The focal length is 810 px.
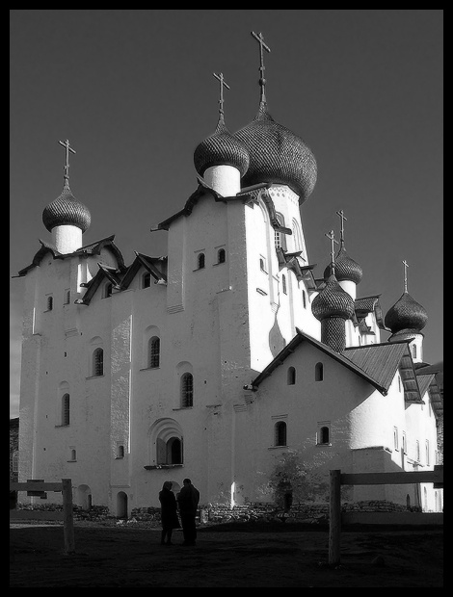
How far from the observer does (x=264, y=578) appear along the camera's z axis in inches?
388

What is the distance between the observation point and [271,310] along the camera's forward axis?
1152 inches

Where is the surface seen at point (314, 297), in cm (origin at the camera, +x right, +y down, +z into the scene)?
(367, -6, 3362)

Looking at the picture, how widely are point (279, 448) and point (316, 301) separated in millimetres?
6454

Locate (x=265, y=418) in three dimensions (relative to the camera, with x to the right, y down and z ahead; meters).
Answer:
(1.30, 4.01, 26.97)

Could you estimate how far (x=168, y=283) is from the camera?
30.2m

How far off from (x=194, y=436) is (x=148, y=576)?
18.3 m

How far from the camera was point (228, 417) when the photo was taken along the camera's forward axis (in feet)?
89.5

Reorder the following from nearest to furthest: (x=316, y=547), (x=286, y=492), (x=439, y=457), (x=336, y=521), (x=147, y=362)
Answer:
(x=336, y=521) < (x=316, y=547) < (x=286, y=492) < (x=147, y=362) < (x=439, y=457)

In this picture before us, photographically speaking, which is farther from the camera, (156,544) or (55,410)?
(55,410)

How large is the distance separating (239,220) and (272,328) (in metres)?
4.08

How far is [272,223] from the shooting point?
3059 centimetres

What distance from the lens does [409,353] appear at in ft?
94.0

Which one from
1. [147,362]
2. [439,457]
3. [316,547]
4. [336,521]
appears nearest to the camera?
[336,521]

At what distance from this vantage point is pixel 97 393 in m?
32.1

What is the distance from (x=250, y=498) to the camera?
87.0 ft

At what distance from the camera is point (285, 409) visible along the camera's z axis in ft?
87.5

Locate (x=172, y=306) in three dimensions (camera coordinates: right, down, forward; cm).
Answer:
(-201, 30, 2984)

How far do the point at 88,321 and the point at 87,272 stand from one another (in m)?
2.20

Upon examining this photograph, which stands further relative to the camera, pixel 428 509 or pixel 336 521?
pixel 428 509

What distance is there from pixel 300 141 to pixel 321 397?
13.9m

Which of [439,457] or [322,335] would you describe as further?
[439,457]

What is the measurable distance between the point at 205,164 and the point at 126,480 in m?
12.2
